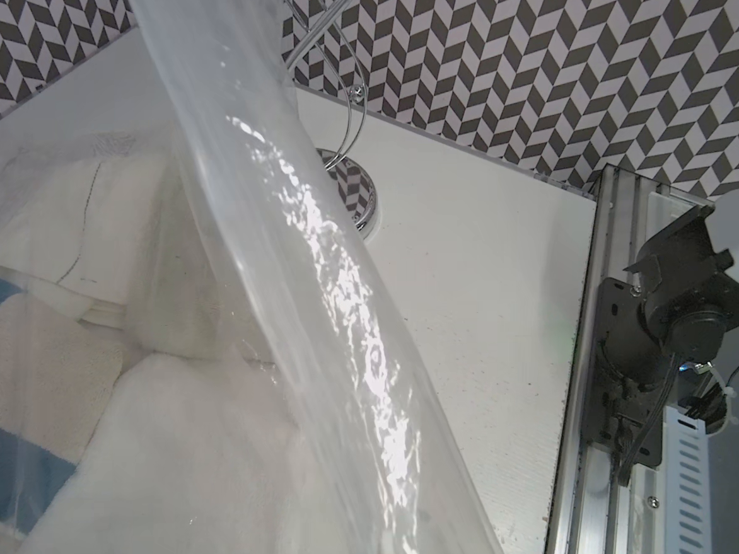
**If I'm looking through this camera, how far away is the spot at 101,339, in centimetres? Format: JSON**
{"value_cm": 33.5}

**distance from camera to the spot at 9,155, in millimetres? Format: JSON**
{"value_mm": 463}

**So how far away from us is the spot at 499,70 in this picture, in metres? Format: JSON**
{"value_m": 0.594}

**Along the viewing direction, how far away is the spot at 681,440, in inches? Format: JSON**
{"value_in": 15.3}

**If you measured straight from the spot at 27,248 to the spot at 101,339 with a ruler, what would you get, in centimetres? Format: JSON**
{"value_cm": 12.9}

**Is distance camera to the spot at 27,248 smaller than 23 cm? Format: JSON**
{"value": false}

